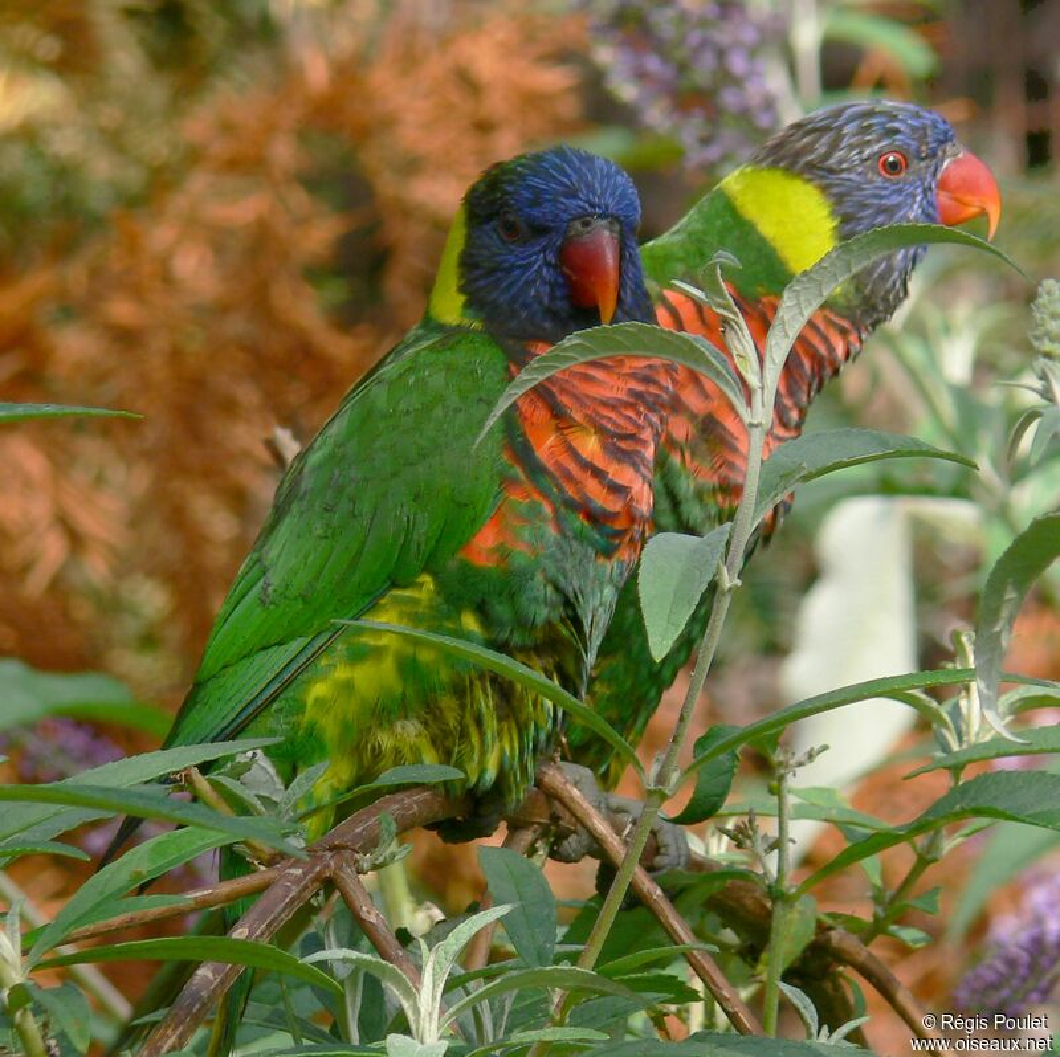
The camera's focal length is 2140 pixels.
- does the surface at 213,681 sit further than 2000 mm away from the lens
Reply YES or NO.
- NO
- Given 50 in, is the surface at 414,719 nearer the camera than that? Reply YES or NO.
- YES
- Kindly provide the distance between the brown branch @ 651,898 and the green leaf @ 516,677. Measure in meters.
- roughly 0.08 m
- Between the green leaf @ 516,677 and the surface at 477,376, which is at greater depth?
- the surface at 477,376
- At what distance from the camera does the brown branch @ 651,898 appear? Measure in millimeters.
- roughly 571 mm
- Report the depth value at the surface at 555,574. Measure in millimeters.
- roughly 799 mm
